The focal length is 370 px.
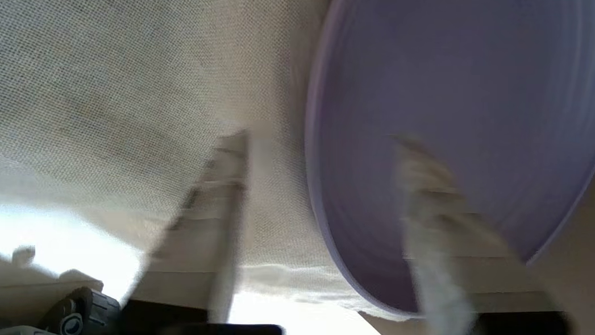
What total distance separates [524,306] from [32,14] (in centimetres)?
13.7

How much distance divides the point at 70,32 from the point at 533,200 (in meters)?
0.233

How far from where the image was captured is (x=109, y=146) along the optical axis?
0.390 ft

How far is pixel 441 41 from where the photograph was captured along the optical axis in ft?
0.503

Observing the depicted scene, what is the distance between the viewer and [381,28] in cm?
13.6

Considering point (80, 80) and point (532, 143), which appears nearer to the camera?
point (80, 80)

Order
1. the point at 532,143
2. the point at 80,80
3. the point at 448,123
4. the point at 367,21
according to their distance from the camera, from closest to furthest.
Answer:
the point at 80,80, the point at 367,21, the point at 448,123, the point at 532,143

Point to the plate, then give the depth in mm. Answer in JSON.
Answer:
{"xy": [471, 70], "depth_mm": 169}

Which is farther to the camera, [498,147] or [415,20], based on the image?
[498,147]

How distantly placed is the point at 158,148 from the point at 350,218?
0.078m

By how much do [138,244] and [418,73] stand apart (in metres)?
0.138

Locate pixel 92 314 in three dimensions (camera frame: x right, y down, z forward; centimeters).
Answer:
(-28.0, 20.0, 49.8)

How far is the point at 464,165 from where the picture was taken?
0.190 meters

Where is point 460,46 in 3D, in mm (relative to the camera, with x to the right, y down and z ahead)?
(70, -52, 159)

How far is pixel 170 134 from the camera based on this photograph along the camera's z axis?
12.1cm

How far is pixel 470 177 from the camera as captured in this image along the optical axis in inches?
7.71

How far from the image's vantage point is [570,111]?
0.203m

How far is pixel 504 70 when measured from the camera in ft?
0.582
